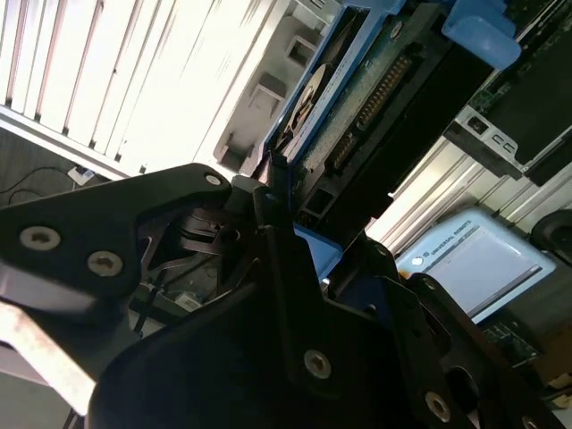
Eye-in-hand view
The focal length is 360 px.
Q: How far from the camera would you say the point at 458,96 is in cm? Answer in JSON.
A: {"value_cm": 10.3}
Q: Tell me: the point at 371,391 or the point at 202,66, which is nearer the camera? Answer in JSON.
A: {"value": "point at 371,391"}
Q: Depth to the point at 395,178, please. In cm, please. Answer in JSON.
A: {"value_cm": 11.7}
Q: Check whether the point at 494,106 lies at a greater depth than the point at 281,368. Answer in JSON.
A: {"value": true}
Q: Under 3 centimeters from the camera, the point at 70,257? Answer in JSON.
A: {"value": false}
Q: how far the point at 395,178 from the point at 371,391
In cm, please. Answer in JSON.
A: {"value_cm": 6.9}
